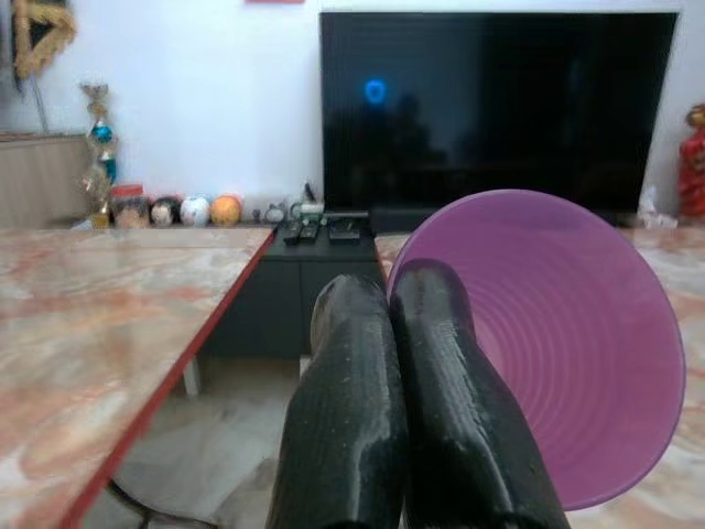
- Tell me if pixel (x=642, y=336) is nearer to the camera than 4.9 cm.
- nope
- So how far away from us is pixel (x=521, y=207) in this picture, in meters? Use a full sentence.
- The depth of pixel (x=521, y=207) is 0.126 m.
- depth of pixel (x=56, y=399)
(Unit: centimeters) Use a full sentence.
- In camera coordinates, pixel (x=56, y=399) has a depth of 40.0 cm.
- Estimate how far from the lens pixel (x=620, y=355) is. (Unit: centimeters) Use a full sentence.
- From where the picture was taken, pixel (x=620, y=355) is about 12.2 cm away.
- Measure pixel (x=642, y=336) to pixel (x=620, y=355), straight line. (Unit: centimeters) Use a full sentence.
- From pixel (x=642, y=336) to pixel (x=620, y=355) it is 0.8 cm.
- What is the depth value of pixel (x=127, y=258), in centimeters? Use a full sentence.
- In camera coordinates, pixel (x=127, y=258) has a depth of 79.8 cm.
